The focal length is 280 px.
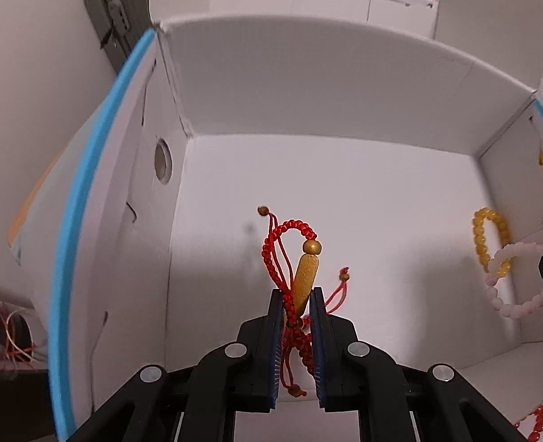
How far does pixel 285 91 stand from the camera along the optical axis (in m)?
0.202

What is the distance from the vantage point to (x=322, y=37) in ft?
0.509

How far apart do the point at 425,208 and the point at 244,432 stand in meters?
0.247

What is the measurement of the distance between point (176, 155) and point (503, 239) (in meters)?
0.332

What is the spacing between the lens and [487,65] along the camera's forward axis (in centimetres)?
14.9

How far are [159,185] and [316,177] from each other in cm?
12.9

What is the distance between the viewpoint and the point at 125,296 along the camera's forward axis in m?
0.127

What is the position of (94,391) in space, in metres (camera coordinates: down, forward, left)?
(0.070, 0.082, 0.078)

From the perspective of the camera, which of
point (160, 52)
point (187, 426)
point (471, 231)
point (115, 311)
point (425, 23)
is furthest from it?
point (425, 23)

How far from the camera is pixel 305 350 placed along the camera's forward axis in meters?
0.110

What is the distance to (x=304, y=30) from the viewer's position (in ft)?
0.495

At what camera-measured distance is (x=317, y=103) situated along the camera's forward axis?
8.39 inches

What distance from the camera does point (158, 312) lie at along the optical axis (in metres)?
0.171

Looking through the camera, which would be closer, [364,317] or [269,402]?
[269,402]

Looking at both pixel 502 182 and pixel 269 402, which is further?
pixel 502 182

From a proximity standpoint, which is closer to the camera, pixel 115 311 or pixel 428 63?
pixel 115 311

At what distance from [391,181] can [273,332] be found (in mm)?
199

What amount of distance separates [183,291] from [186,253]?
0.029m

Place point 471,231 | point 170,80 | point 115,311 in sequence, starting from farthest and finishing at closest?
1. point 471,231
2. point 170,80
3. point 115,311

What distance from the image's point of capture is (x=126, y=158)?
0.419ft

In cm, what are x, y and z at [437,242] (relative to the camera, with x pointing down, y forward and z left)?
(1.8, 21.2, -14.8)

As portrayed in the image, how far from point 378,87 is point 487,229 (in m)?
0.181

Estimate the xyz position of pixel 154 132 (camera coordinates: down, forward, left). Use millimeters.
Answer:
(-61, 170, 81)
